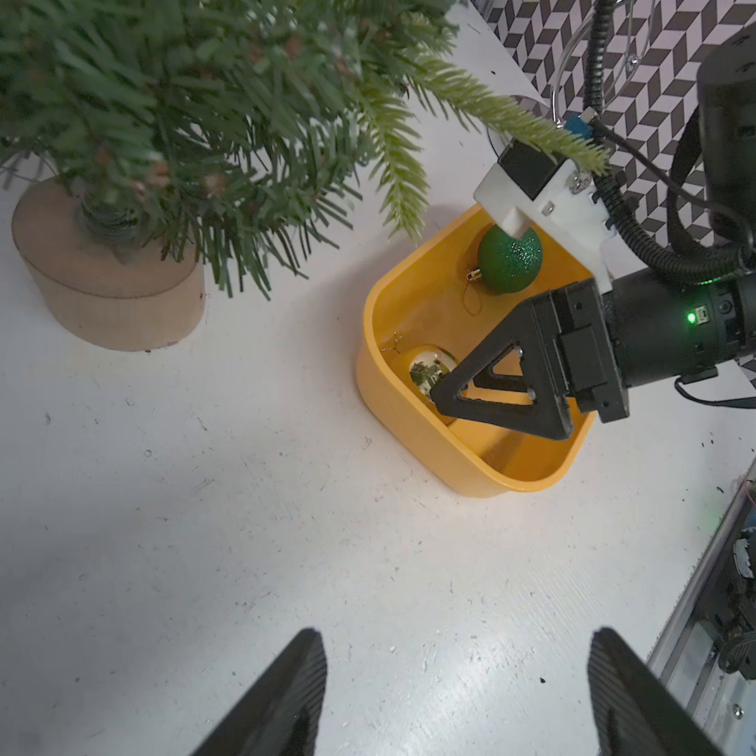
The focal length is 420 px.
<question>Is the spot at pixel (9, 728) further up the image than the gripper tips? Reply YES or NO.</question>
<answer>NO</answer>
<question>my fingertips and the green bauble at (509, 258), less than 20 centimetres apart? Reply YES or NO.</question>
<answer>NO</answer>
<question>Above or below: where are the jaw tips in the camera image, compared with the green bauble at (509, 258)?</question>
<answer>below</answer>
